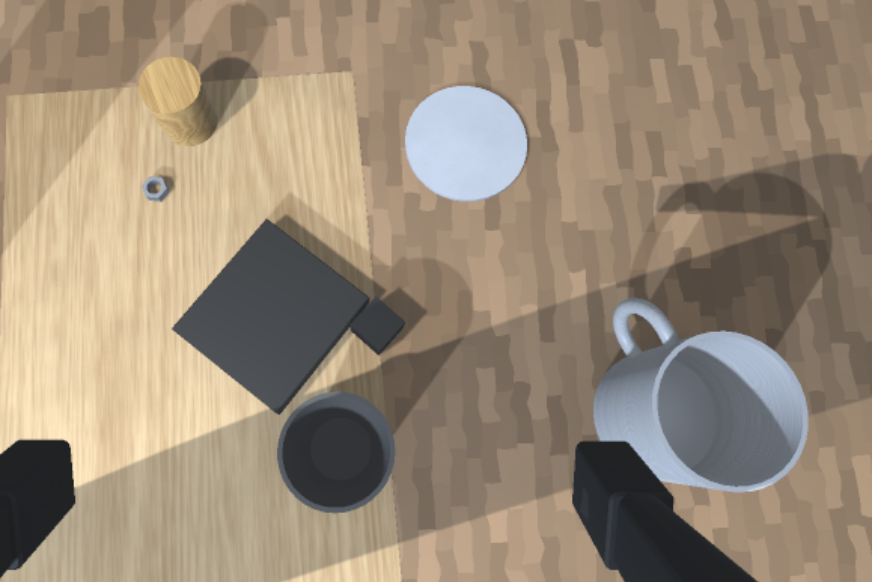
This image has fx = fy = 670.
1. What's the distance from the claw tips to the block seen at <377, 326> in m?
~0.337 m
2. How far across, left or right, is the nut from the jaws in m?
0.161 m to the left
3. For alignment with the coaster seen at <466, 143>, how should the TCP move across and up or down in its own frame in m?
0.075 m to the right; 0.061 m up
4. The distance from the gripper fingertips to the box seen at <271, 315> is what in m?
~0.350 m
